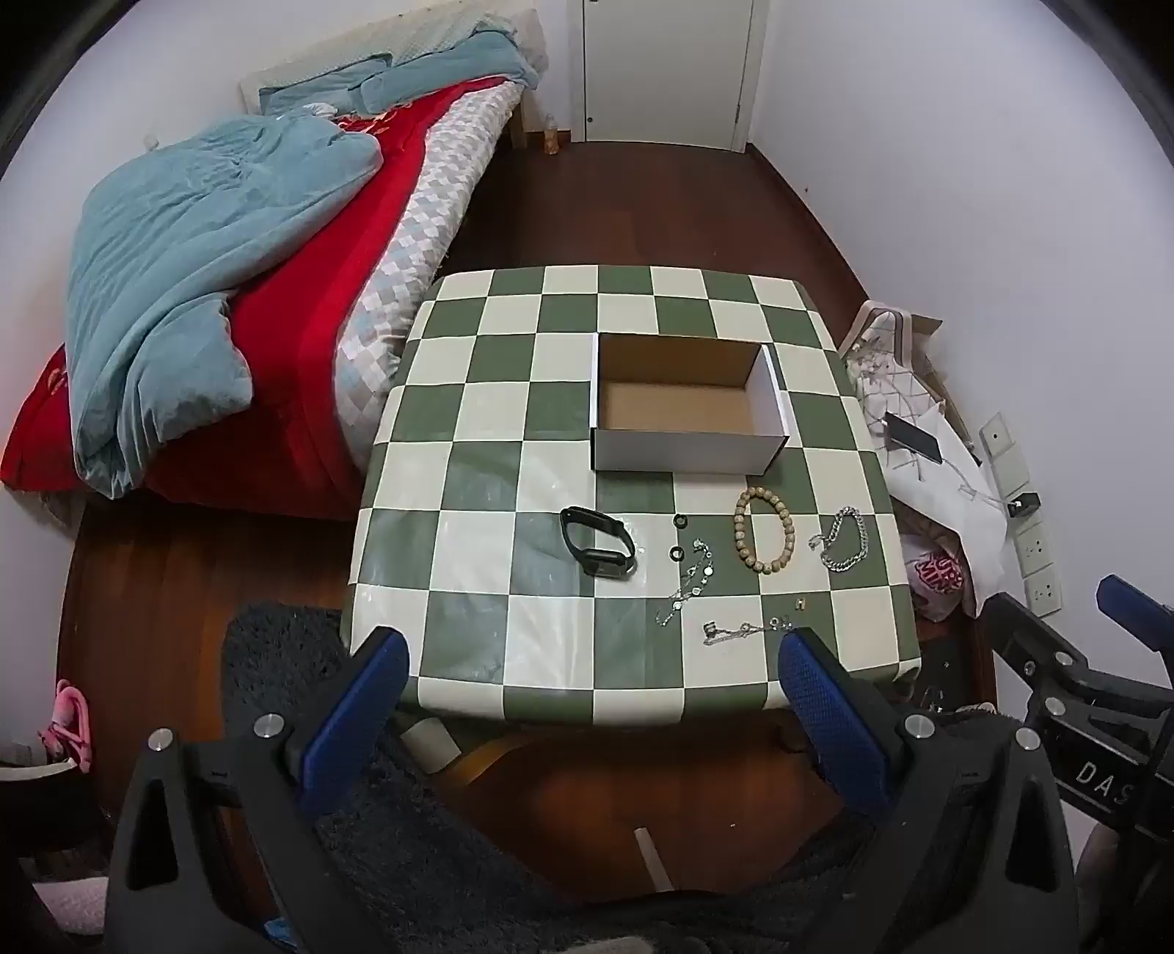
Jaw opening for the black watch, in mm?
=> 62 mm.
Work out how far the black watch is from the camera's viewpoint. Give it in mm.
=> 376 mm.
Estimate the camera's range to the box located at (687,405). Give it in mm.
=> 476 mm.
